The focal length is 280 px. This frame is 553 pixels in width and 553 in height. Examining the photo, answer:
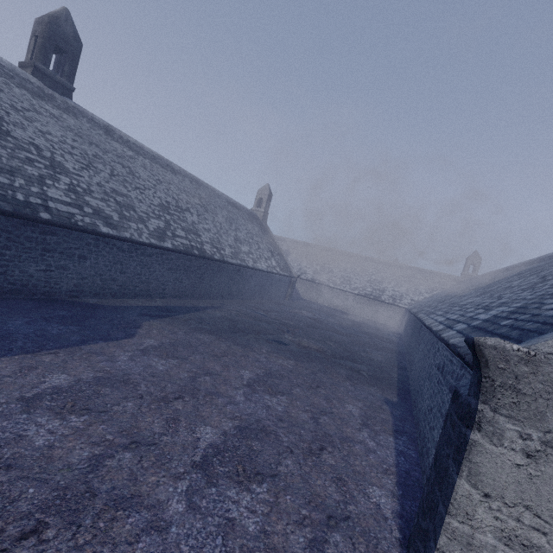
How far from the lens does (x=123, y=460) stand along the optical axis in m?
4.19

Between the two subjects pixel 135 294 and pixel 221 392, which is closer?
pixel 221 392

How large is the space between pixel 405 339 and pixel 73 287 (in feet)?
76.2

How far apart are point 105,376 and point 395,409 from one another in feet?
28.0

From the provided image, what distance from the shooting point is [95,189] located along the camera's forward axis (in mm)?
12633

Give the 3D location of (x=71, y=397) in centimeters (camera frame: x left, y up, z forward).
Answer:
(391, -232, 527)

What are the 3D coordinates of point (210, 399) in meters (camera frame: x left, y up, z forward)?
(1.57, -2.92, 6.57)

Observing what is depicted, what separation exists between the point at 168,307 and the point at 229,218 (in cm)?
1313

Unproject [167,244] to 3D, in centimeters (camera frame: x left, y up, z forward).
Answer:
(587, 174, 1484)

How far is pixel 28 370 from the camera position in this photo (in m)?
5.75

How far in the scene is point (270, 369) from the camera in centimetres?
954

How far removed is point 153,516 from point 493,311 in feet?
27.6

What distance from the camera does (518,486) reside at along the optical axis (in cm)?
278

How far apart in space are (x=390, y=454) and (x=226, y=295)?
1645 centimetres

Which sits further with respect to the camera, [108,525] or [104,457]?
[104,457]

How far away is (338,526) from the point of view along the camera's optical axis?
4090 millimetres

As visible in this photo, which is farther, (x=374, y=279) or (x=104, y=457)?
(x=374, y=279)

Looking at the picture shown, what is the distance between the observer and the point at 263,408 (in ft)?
22.4

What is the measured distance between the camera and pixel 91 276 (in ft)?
38.4

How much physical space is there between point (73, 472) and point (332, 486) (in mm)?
4041

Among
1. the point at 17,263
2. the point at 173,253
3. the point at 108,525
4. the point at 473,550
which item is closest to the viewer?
the point at 473,550

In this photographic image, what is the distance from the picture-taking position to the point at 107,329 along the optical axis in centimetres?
905

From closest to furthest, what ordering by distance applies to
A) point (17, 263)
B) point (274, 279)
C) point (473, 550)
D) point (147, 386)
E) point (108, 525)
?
point (473, 550), point (108, 525), point (147, 386), point (17, 263), point (274, 279)
